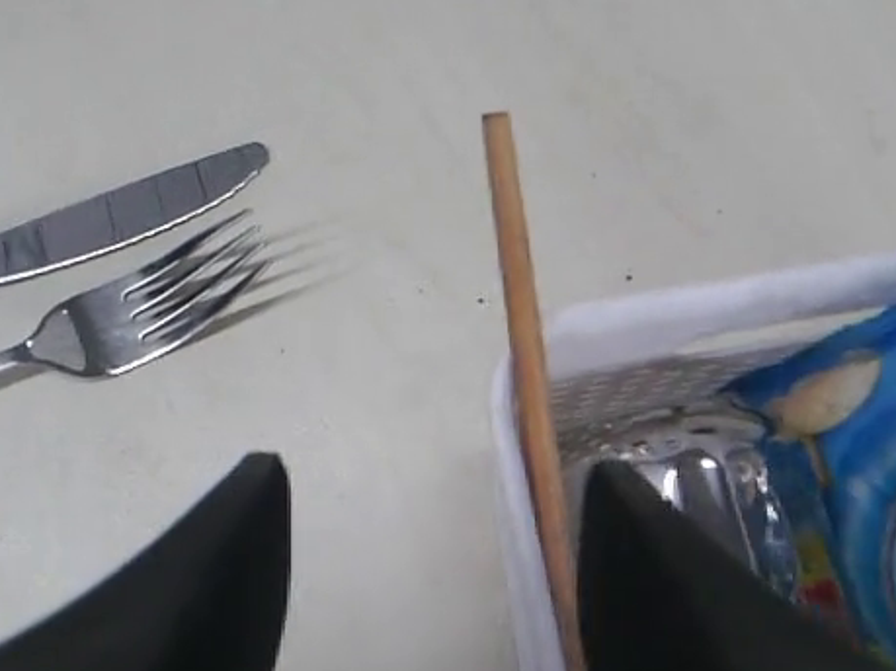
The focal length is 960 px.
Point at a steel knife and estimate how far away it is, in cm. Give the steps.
Position in the image: (133, 211)
Endpoints: (19, 226), (37, 274)
Apparent size = √((37 − 19)² + (274 − 226)²) = 51 px
Real size ≈ 1.5 cm
Depth = focal length × real size ÷ apparent size = 960 × 1.5 ÷ 51 = 28.2 cm
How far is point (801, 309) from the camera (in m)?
0.188
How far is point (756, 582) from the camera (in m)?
0.088
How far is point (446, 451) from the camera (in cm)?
25.7
